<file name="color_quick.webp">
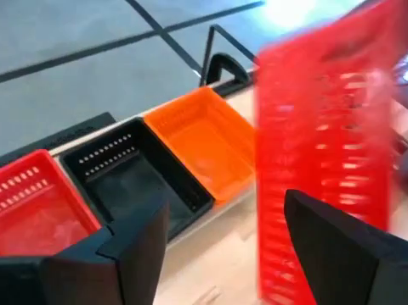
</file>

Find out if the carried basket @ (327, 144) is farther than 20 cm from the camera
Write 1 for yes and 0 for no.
0
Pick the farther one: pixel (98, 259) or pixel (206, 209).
Pixel (206, 209) lies farther out.
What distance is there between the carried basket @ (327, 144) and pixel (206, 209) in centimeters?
About 20.9 cm, straight-line.
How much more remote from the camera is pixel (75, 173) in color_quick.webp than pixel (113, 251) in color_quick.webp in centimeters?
The gap is 27.4 cm.
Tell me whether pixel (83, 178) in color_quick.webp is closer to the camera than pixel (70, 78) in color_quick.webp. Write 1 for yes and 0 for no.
1
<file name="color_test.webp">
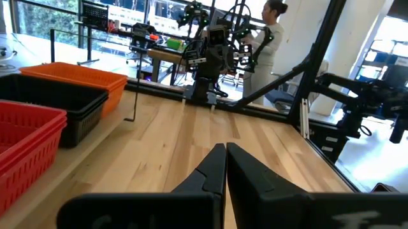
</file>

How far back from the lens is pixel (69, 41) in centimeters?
Roughly 408.3 cm.
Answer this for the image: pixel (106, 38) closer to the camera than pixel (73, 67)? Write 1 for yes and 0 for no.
0
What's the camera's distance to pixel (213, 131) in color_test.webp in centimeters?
The depth is 57.2 cm.
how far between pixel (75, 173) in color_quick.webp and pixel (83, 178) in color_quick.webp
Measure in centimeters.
Roughly 1.8 cm in a straight line.
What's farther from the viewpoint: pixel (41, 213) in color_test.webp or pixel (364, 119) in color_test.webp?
Pixel (364, 119) in color_test.webp.
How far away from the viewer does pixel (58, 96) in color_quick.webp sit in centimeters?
About 161.9 cm.
